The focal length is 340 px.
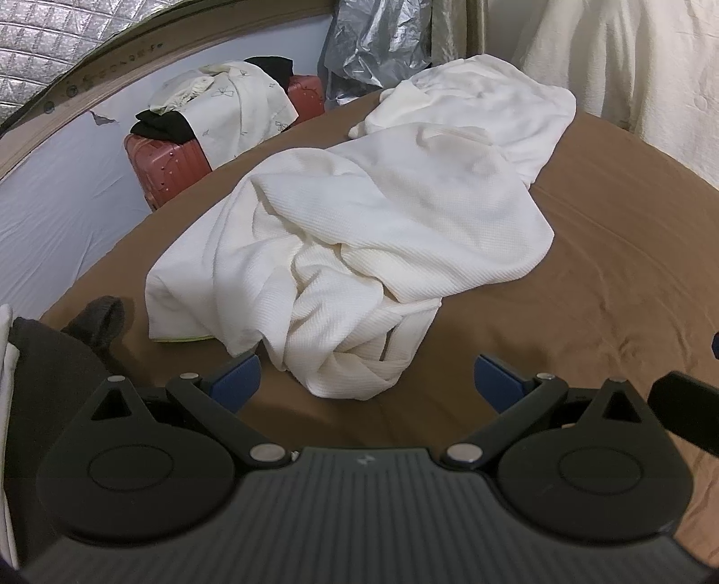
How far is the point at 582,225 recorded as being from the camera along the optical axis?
364 millimetres

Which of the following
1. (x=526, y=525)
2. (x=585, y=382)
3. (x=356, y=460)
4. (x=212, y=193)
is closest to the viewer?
(x=526, y=525)

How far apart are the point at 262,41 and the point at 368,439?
2.984ft

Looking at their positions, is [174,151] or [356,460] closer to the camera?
[356,460]

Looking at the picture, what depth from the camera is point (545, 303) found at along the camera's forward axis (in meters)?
0.312

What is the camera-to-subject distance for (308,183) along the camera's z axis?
32.3 centimetres

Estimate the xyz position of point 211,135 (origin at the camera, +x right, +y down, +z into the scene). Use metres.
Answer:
(-0.258, -0.257, 0.492)

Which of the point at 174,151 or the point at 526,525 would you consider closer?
the point at 526,525

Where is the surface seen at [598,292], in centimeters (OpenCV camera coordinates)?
(26.9, 0.6, 31.5)

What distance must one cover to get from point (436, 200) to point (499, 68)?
20.18 inches

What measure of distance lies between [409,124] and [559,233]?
256 mm

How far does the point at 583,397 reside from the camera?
0.264ft

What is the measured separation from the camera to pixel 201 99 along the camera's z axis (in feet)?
1.515

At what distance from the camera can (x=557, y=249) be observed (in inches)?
13.80

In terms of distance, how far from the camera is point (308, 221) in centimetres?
30.4

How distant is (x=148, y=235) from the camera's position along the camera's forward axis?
43.6 cm

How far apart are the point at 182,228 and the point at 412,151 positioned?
13.24 inches

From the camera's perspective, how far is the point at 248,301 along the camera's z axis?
28.7 centimetres

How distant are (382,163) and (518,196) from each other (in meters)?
0.173

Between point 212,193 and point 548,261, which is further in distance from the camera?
point 212,193

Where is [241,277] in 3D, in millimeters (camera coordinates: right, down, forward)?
(-112, -9, 298)

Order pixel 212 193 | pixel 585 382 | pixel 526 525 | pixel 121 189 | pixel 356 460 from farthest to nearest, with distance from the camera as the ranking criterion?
1. pixel 121 189
2. pixel 212 193
3. pixel 585 382
4. pixel 356 460
5. pixel 526 525

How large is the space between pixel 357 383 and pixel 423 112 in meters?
0.441
